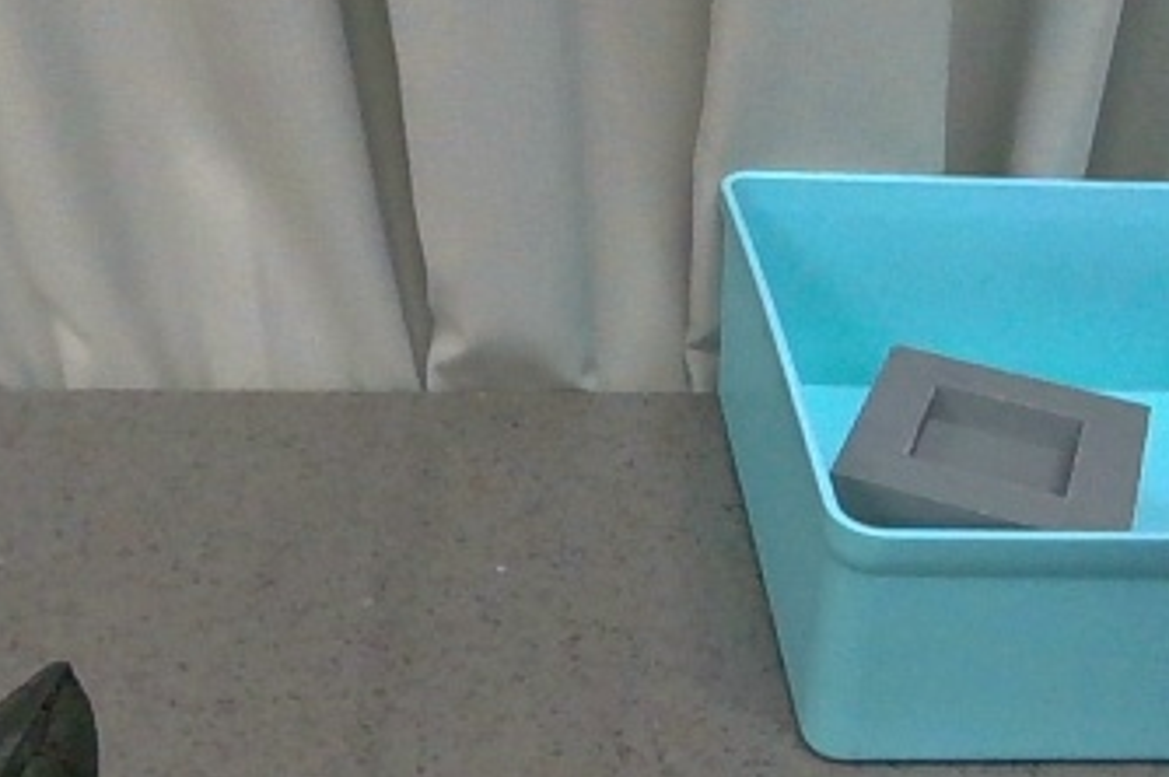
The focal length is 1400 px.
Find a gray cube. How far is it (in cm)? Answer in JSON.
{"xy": [981, 446], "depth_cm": 47.2}
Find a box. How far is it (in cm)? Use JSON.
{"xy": [824, 264], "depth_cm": 59.9}
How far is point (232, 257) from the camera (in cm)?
59.3
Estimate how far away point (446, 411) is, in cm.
61.8
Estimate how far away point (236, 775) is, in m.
0.439
